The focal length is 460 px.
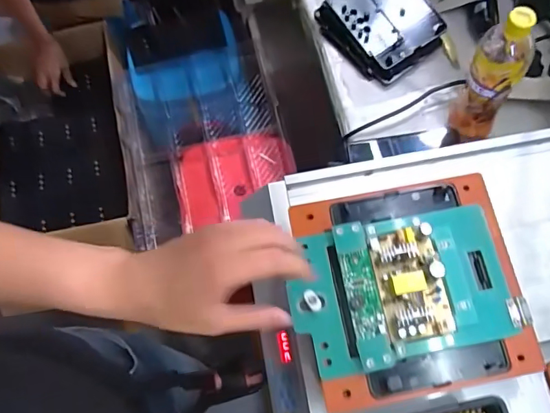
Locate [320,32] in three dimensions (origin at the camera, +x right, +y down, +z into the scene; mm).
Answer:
(80, -290, 803)

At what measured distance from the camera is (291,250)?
0.369 meters

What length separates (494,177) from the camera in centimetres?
51.3

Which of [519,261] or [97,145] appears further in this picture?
[97,145]

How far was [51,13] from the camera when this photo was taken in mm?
1373

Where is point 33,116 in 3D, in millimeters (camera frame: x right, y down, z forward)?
(-674, -248, 1388)

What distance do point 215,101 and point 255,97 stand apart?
0.094 metres

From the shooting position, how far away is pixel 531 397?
431 millimetres

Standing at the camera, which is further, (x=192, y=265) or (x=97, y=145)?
(x=97, y=145)

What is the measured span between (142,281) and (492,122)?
53.2 centimetres

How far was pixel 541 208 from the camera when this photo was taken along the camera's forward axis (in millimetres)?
485

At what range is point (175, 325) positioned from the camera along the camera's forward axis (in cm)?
36.6

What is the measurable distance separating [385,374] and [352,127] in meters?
0.428

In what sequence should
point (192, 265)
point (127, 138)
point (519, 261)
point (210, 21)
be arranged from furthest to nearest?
point (210, 21) → point (127, 138) → point (519, 261) → point (192, 265)

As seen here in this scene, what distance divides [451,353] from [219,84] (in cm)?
90.0

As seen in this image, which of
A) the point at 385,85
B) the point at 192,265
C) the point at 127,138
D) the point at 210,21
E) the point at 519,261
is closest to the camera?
the point at 192,265

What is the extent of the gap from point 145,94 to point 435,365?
3.180 feet

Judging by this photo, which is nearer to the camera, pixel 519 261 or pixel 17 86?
pixel 519 261

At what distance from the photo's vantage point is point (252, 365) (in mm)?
1275

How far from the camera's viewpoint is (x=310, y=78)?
1240 mm

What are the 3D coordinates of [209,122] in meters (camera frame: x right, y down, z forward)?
(-0.151, -0.194, 1.130)

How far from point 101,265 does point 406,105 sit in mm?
534

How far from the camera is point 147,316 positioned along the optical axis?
367 millimetres
